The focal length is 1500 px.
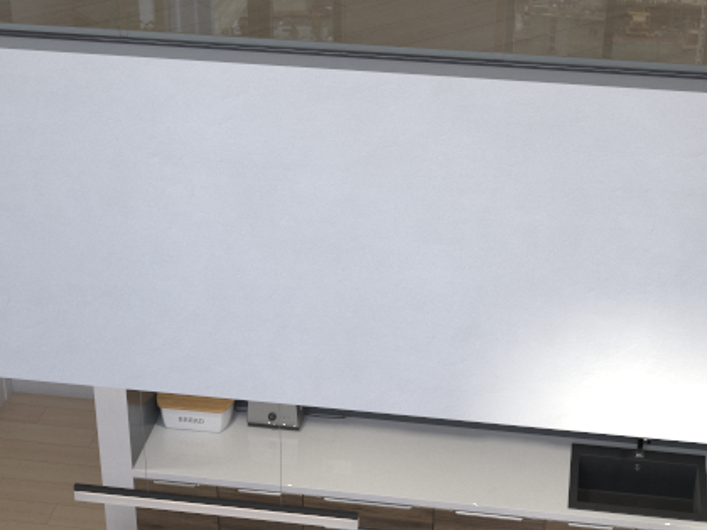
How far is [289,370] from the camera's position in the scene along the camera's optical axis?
14.3 ft

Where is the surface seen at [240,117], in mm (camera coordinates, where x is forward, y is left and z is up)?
(3992, 301, 393)

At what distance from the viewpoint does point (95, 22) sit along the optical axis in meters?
4.05

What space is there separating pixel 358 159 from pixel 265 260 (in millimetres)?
419

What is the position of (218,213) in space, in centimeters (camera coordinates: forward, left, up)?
(414, 37, 14)

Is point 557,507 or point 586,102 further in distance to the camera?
point 557,507

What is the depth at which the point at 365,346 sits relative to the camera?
4263 mm

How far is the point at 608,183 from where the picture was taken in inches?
154

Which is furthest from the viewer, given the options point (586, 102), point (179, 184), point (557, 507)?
point (557, 507)

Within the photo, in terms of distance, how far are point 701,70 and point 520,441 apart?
11.6 feet

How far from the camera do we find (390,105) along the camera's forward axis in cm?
391

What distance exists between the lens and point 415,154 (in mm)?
3963

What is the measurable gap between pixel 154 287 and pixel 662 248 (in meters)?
1.43

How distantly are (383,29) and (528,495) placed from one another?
3346mm

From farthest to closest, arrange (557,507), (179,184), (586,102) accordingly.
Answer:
(557,507) > (179,184) > (586,102)

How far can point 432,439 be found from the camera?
7.13m

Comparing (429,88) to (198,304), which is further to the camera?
(198,304)

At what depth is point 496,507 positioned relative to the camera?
262 inches

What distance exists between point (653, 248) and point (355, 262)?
32.0 inches

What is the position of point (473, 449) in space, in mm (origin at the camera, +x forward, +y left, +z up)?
(7053, -566, -873)

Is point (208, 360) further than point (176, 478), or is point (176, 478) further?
point (176, 478)

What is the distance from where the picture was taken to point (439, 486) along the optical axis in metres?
6.79

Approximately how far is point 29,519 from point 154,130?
441 centimetres
